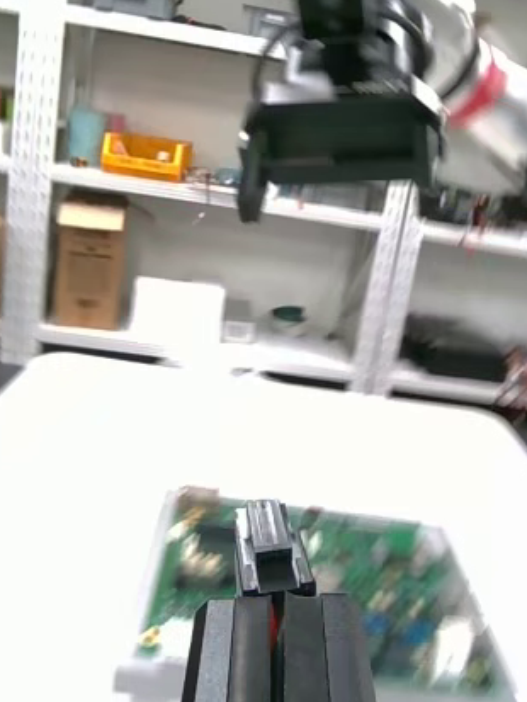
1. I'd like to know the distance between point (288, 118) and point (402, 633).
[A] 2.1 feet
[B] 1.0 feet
B
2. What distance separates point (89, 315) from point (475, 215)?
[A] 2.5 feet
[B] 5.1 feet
B
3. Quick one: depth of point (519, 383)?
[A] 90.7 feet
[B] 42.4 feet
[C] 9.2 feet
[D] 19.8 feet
C
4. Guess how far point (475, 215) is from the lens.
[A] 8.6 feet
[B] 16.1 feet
A
